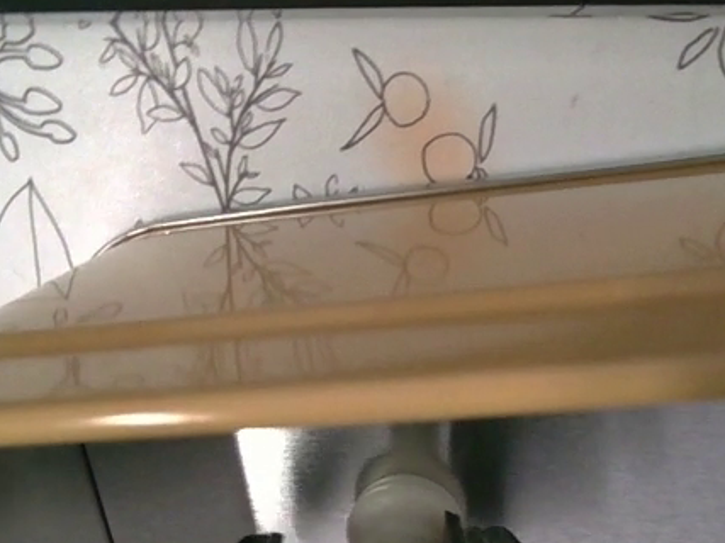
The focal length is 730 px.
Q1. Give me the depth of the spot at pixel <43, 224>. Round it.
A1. Somewhere near 10 cm.

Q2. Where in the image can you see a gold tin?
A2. <527, 384>

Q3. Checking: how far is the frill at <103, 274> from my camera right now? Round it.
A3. I don't see any frill in this image.

